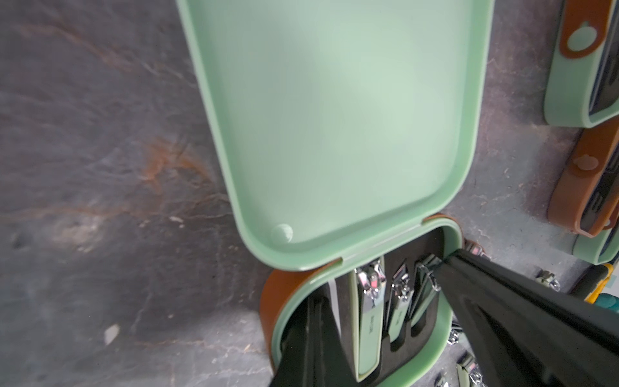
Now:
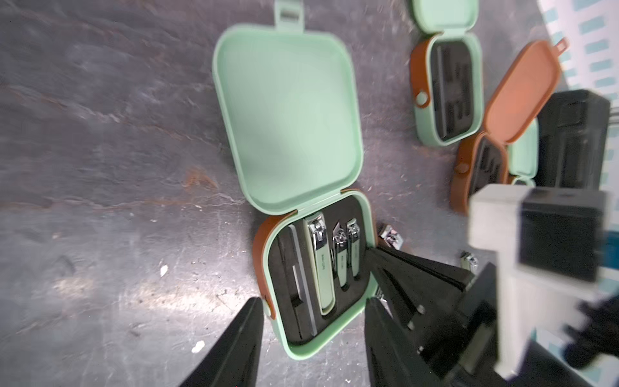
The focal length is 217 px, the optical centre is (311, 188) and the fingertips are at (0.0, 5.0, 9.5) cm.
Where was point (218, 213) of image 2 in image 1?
[216, 231]
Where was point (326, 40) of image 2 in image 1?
out of view
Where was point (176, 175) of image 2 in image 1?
[122, 155]
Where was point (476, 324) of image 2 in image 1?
out of view
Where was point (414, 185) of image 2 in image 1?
[516, 184]
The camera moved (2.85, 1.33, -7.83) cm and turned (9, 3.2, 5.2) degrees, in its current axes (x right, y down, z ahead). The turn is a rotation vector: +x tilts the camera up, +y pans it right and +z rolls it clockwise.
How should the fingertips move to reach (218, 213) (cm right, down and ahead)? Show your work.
Same point in image 1: (216, 231)
Lens distortion: small
Corrected for the turn = (216, 231) rotated by (-9, -3.2, -5.2) degrees = (202, 279)
Shift in y = 279 - 213 = 66 px
Pixels from centre = 279 - 188 = 91 px
Depth = (focal length * move down - pixels from centre * move ahead) / shift = (217 * 1.33 - 91 * (-7.83)) / 66 = (288.61 - (-712.53)) / 66 = 1001.14 / 66 = 15.2 cm
Right of the camera = (x - centre x) * depth / focal length = (218 - 311) * 15.2 / 217 = -6.5 cm
Down from the camera = (y - centre y) * depth / focal length = (213 - 188) * 15.2 / 217 = 1.8 cm
From the fingertips = (right, down, depth) - fingertips = (-6.5, 1.8, 15.2) - (0.0, 5.0, 9.5) = (-6.5, -3.2, 5.7) cm
Would closing now pinch that exact spot? no
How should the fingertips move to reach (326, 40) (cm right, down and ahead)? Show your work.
Same point in image 1: out of view, so can't triangulate
Estimated depth: about 16.9 cm
Right of the camera: about 1.2 cm
Down from the camera: about -10.8 cm
From the fingertips = (right, down, depth) - fingertips = (1.2, -10.8, 16.9) - (0.0, 5.0, 9.5) = (1.2, -15.8, 7.4) cm
Would closing now pinch that exact spot? no
